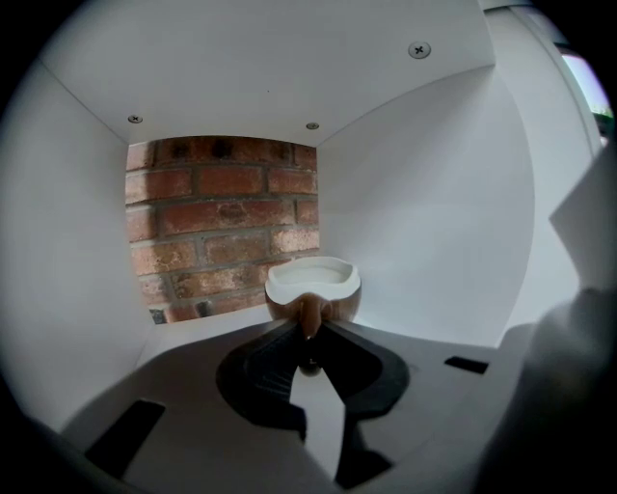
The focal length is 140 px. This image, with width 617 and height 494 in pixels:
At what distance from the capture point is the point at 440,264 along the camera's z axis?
8.4 cm

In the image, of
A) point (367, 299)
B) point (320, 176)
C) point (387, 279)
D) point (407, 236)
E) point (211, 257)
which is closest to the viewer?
point (407, 236)

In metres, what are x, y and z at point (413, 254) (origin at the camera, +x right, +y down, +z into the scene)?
(0.085, 0.007, 0.103)

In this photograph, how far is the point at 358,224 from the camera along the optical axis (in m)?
0.152

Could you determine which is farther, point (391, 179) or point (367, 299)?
point (367, 299)

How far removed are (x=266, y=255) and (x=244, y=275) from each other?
2.25 inches

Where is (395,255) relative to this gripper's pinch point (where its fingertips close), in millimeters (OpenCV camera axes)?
(69, -45, 7)

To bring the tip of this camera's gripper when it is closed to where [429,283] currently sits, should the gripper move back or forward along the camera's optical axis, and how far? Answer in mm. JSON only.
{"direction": "back", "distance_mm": 18}

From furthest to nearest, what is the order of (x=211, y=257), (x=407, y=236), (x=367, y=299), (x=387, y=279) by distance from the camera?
(x=211, y=257) > (x=367, y=299) > (x=387, y=279) > (x=407, y=236)

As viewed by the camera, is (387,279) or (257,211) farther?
(257,211)

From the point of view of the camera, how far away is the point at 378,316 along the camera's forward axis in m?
0.137

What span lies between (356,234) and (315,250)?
0.176 metres

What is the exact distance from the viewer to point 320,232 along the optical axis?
21.8 centimetres

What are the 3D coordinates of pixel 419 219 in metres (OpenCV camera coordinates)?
(0.086, -0.020, 0.095)

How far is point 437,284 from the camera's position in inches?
3.40

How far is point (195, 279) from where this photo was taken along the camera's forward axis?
0.709 ft

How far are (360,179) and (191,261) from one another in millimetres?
281

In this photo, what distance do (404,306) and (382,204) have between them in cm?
9.5

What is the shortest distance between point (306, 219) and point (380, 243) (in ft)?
0.637

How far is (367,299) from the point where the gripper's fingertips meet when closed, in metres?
0.070

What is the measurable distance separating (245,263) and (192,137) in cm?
24.3

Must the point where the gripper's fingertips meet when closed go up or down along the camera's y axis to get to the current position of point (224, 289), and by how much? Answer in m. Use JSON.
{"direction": "down", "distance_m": 0.029}

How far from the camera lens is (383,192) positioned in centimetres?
12.0

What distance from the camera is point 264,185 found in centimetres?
24.8

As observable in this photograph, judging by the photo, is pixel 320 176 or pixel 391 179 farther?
pixel 320 176

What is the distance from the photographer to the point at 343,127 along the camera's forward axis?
0.466 ft

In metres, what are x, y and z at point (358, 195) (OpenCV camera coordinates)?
(0.053, -0.054, 0.146)
